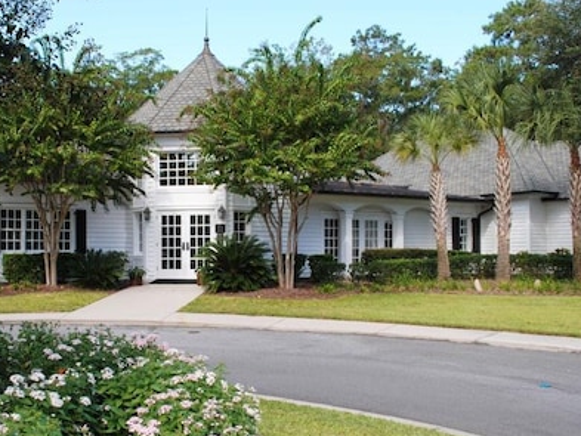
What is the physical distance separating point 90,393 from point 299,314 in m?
14.1

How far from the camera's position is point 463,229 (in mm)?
34662

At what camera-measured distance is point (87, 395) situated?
468 cm

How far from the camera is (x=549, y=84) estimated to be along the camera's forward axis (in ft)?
91.1

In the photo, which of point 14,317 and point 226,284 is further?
point 226,284

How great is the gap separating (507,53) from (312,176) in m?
36.6

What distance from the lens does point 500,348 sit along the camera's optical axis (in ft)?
46.5

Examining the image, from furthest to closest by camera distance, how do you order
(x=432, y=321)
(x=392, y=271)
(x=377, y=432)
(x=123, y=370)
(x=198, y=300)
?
1. (x=392, y=271)
2. (x=198, y=300)
3. (x=432, y=321)
4. (x=377, y=432)
5. (x=123, y=370)

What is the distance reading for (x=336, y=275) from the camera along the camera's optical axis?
27.9 m

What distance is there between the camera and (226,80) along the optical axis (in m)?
24.4

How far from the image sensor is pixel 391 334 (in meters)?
15.5

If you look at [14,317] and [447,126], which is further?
[447,126]

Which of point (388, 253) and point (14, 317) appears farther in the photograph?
point (388, 253)

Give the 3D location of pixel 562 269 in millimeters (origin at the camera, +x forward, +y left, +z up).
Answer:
(28518, -10014, -1940)

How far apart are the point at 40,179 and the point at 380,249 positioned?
1434 centimetres

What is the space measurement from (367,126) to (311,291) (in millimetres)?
5320

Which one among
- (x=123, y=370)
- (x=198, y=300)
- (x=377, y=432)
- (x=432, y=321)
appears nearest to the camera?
(x=123, y=370)

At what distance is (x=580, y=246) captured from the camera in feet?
86.4

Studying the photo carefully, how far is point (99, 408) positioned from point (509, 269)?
2426 cm

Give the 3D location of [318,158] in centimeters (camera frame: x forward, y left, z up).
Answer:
(2104, -76, 164)

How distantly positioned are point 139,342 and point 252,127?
15.5 metres

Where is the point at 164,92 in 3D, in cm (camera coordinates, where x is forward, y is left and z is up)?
(2923, 494, 492)

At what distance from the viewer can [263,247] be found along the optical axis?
25.8 m
